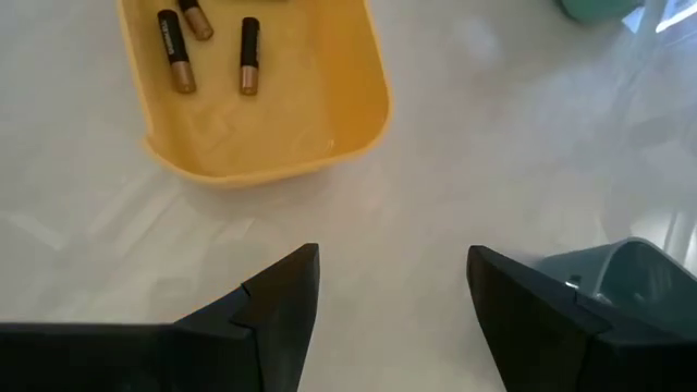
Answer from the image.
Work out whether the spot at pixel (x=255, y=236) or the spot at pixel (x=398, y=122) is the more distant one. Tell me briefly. The more distant is the spot at pixel (x=398, y=122).
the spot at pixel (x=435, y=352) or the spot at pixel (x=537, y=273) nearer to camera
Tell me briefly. The spot at pixel (x=537, y=273) is closer to the camera.
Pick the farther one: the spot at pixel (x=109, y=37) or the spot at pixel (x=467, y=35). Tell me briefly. The spot at pixel (x=467, y=35) is deeper.
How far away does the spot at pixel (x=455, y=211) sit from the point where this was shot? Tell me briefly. That's 9.0 in.
